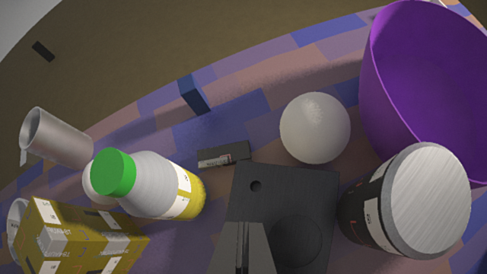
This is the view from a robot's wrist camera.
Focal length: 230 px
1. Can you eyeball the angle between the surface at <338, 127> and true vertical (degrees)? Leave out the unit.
54
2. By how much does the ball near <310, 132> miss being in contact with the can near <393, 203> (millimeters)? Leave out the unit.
29
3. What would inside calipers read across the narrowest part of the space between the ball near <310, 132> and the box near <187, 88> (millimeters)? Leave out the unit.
88
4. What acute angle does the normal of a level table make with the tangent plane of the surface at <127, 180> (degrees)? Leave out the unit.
0
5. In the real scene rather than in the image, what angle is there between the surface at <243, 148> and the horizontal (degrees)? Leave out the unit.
0
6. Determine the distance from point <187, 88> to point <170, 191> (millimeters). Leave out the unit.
114
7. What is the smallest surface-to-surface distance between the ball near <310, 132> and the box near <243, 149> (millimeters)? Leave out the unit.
36
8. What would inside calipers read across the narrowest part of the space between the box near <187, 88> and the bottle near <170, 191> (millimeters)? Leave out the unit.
70
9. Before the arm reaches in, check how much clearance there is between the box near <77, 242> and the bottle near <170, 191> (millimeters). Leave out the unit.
43
